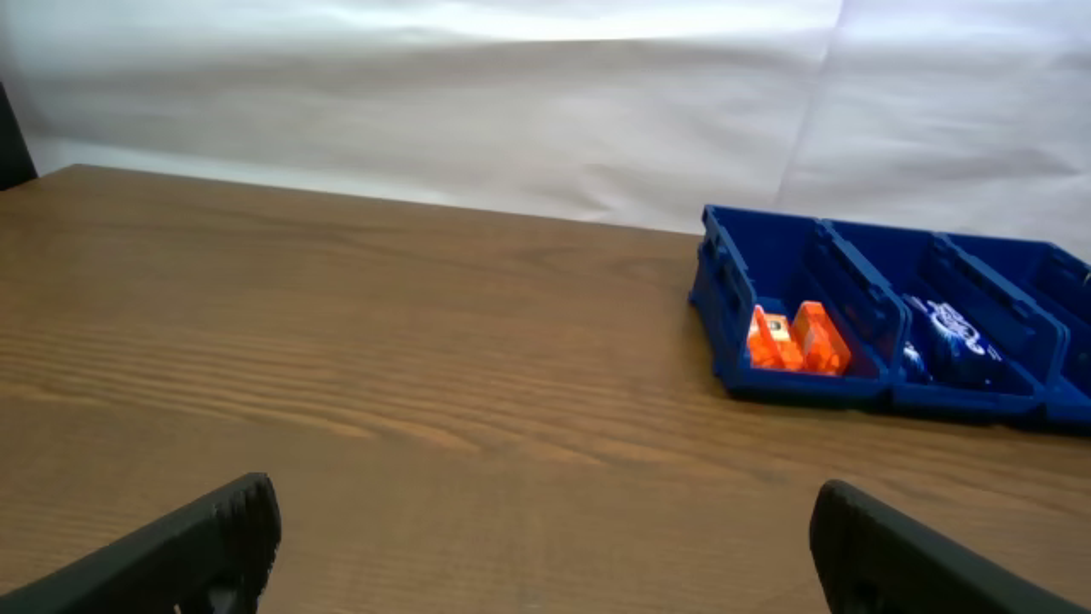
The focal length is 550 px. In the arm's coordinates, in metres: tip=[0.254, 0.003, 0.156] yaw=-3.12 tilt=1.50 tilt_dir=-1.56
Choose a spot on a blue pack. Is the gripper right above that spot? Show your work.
Blue pack: at (960, 360)
Spot straight below the gripper: below the picture
Error right in the picture ≈ 0.280 m
Error up in the picture ≈ 0.245 m
Picture right, in the arm's axes = (cos(yaw), sin(yaw)) = (cos(-3.12), sin(-3.12)) = (-1.000, -0.022)
Picture up, in the arm's axes = (-sin(yaw), cos(yaw)) = (0.022, -1.000)
Move = error right × picture right + error up × picture up = 0.280 × (-1.000, -0.022) + 0.245 × (0.022, -1.000) = (-0.275, -0.251) m
Target = tip + move = (0.254, 0.003) + (-0.275, -0.251) = (-0.021, -0.248) m
Length of the move = √((-0.275)² + (-0.251)²) = 0.372 m
Lined up (within 0.02 m)? 0.372 ≥ 0.02, so no
